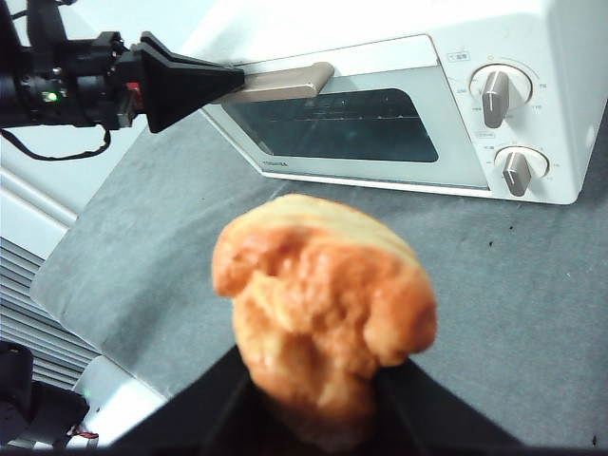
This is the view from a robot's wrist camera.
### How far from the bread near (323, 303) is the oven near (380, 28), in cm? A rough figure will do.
24 cm.

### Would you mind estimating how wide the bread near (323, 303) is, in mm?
41 mm.

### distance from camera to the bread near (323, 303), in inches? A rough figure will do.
3 in.

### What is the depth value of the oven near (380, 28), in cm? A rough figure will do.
27 cm.

